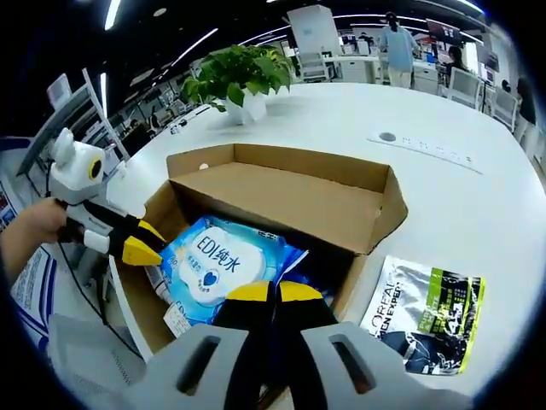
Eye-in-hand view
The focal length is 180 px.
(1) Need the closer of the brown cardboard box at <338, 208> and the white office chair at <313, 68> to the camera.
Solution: the brown cardboard box
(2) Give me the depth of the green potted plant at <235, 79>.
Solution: 0.434 metres
